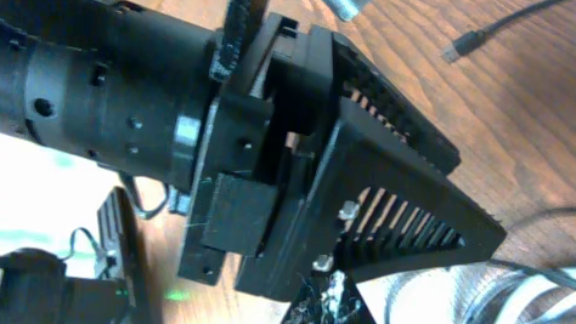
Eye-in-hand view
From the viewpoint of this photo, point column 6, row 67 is 110 millimeters away.
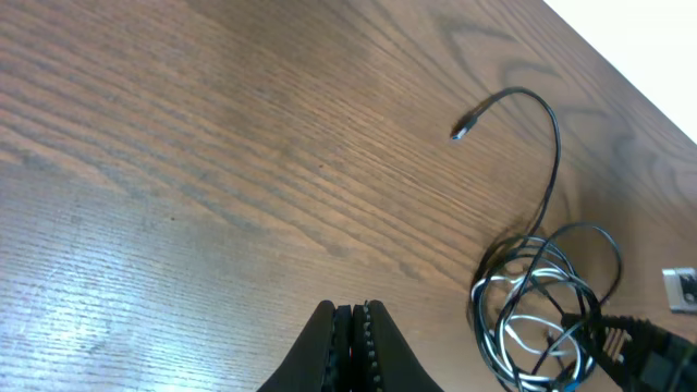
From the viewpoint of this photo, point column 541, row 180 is 435 millimeters away.
